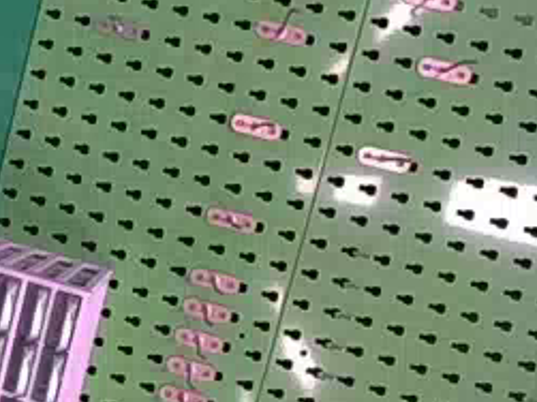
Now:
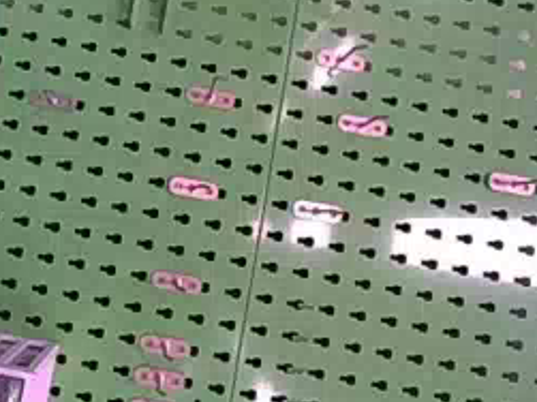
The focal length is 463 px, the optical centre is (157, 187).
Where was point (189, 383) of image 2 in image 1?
[235, 318]
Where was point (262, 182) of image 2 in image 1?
[327, 125]
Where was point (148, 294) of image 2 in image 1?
[202, 229]
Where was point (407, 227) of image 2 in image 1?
[480, 183]
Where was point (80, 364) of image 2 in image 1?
[131, 290]
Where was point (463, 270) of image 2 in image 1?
[536, 232]
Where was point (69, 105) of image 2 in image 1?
[134, 34]
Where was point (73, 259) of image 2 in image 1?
[130, 190]
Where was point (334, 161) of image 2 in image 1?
[408, 108]
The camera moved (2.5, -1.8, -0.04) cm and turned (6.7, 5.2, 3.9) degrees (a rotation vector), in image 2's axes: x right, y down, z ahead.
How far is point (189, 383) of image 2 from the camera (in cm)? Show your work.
Match in image 1: (235, 318)
Lens distortion: small
Without the rotation = (235, 318) rotated by (-6.7, -5.2, -3.9) degrees = (205, 372)
Disparity in x = 205 - 189 = 16 px
Pixels from centre = 205 - 157 = 48 px
Depth = (focal length · move right - pixels from centre · move ahead) / disparity = (463 · 2.5 - 48 · (-0.04)) / 16 = (1157.5 - (-1.92)) / 16 = 1159.42 / 16 = 72.5 cm
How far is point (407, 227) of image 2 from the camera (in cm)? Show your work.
Match in image 1: (480, 183)
Lens distortion: small
Without the rotation = (480, 183) rotated by (-6.7, -5.2, -3.9) degrees = (423, 217)
Disparity in x = 423 - 407 = 16 px
Pixels from centre = 423 - 157 = 266 px
Depth = (focal length · move right - pixels from centre · move ahead) / disparity = (463 · 2.5 - 266 · (-0.04)) / 16 = (1157.5 - (-10.64)) / 16 = 1168.14 / 16 = 73.0 cm
